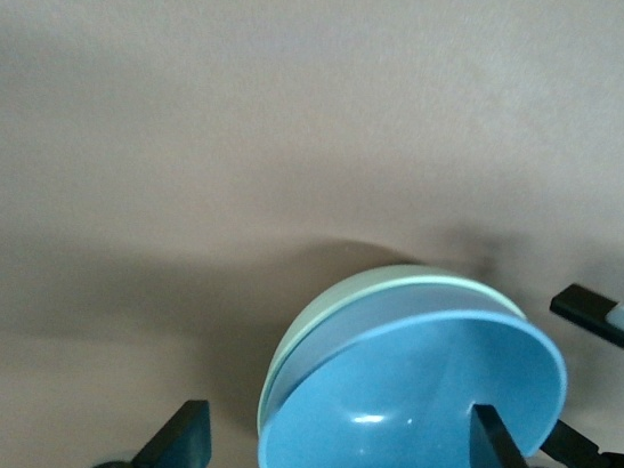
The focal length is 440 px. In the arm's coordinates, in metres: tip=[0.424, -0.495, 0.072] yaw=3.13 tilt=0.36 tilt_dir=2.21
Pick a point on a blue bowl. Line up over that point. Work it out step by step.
Blue bowl: pixel (410, 428)
Where the gripper would land: (315, 328)
Gap right in the picture ≈ 0.047 m
Gap up in the picture ≈ -0.062 m
Picture right, in the arm's axes = (cos(yaw), sin(yaw)) = (cos(3.13), sin(3.13)) = (-1.000, 0.012)
Picture up, in the arm's axes = (-sin(yaw), cos(yaw)) = (-0.012, -1.000)
Move = gap right × picture right + gap up × picture up = 0.047 × (-1.000, 0.012) + (-0.062) × (-0.012, -1.000) = (-0.046, 0.063) m
New position = tip + move = (0.424, -0.495) + (-0.046, 0.063) = (0.378, -0.432) m
Distance to move = √((-0.046)² + 0.063²) = 0.078 m
Lined up to begin with (within 0.02 m)? 0.078 ≥ 0.02, so no
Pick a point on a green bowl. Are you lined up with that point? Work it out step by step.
Green bowl: pixel (394, 275)
Where the gripper would land: (315, 328)
Gap right in the picture ≈ 0.032 m
Gap up in the picture ≈ 0.042 m
Picture right, in the arm's axes = (cos(yaw), sin(yaw)) = (cos(3.13), sin(3.13)) = (-1.000, 0.012)
Picture up, in the arm's axes = (-sin(yaw), cos(yaw)) = (-0.012, -1.000)
Move = gap right × picture right + gap up × picture up = 0.032 × (-1.000, 0.012) + 0.042 × (-0.012, -1.000) = (-0.033, -0.042) m
New position = tip + move = (0.424, -0.495) + (-0.033, -0.042) = (0.391, -0.537) m
Distance to move = √((-0.033)² + (-0.042)²) = 0.053 m
Lined up (within 0.02 m)? 0.053 ≥ 0.02, so no
